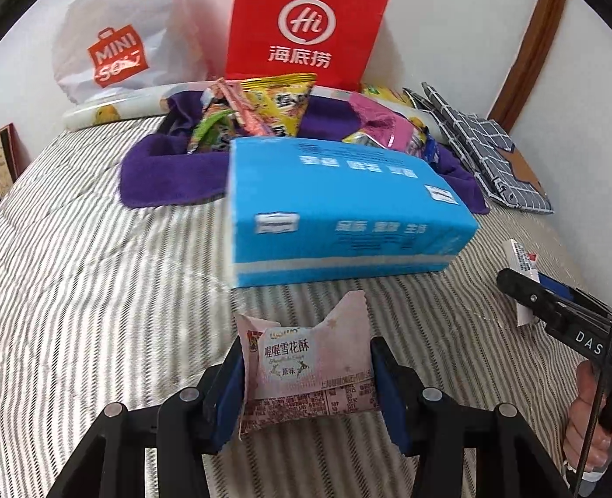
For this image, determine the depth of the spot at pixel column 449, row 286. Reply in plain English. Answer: Its depth is about 18.5 centimeters.
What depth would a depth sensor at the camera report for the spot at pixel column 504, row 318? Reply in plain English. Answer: 17.2 centimeters from the camera.
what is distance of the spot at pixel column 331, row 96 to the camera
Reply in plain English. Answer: That's 35.5 centimeters.
